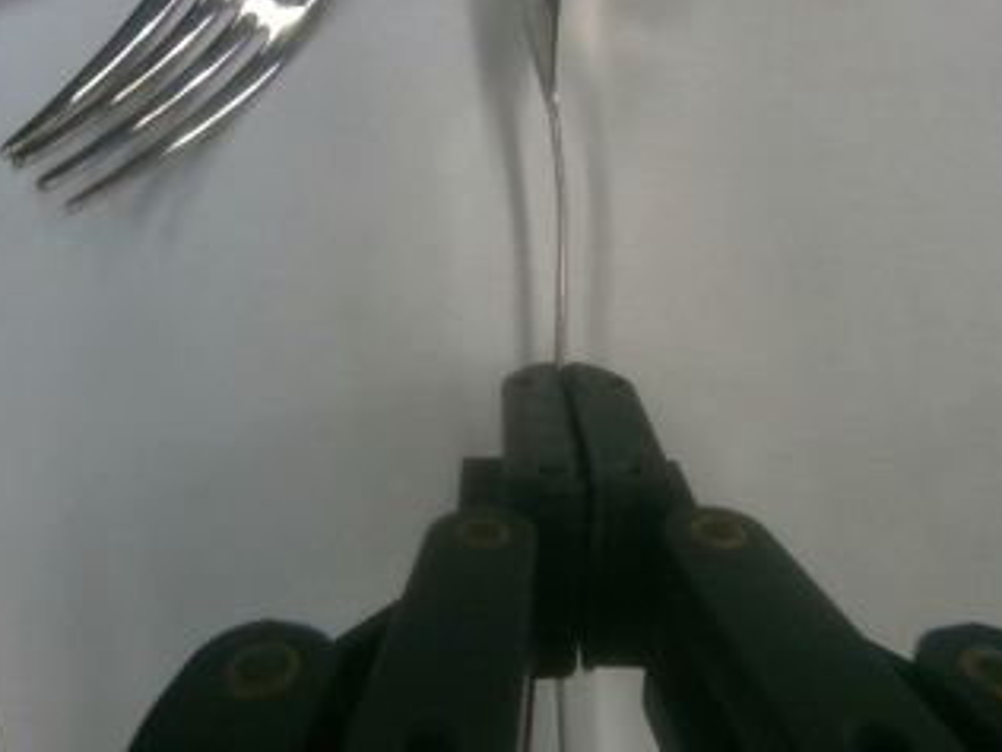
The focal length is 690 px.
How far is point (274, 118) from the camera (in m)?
0.12
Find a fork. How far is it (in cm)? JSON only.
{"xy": [217, 36], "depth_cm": 11.2}
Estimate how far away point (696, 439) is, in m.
0.12
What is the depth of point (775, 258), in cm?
12.0
